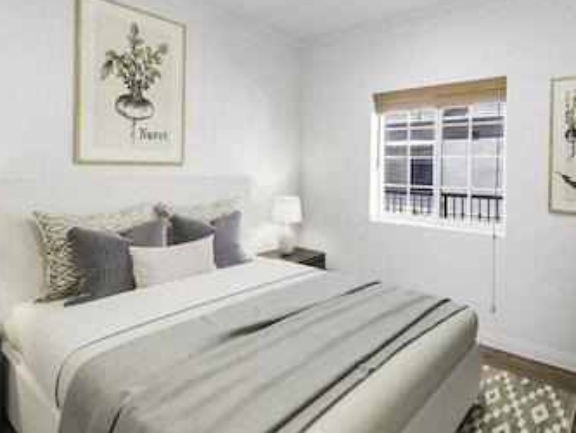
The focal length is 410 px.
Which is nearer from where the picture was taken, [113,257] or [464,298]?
[113,257]

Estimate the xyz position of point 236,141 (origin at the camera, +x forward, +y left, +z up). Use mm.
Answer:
(3744, 442, 705)

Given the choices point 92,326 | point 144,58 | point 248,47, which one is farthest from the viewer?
point 248,47

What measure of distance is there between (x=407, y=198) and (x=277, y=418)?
2.69m

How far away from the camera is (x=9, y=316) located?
255cm

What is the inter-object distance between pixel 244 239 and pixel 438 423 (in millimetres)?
2246

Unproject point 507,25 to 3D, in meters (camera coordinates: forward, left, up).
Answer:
(2.69, -1.63, 1.41)

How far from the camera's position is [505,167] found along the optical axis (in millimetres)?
2842

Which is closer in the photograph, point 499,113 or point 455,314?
point 455,314

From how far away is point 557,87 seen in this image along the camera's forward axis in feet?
8.17

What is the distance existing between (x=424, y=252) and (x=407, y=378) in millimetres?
1919

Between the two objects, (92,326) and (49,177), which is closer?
(92,326)

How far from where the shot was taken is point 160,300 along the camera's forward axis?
2359 millimetres

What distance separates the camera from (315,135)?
4.15 m

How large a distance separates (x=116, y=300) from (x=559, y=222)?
278 centimetres

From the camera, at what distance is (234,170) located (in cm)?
377

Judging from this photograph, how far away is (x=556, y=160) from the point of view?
2561mm

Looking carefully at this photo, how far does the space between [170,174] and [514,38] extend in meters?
2.79

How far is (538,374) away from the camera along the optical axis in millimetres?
2658

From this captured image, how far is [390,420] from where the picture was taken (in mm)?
1541

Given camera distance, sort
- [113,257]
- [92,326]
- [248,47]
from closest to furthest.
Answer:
[92,326] → [113,257] → [248,47]

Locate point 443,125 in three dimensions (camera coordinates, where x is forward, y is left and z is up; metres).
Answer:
(3.32, -1.36, 0.79)

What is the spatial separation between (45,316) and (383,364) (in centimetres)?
167
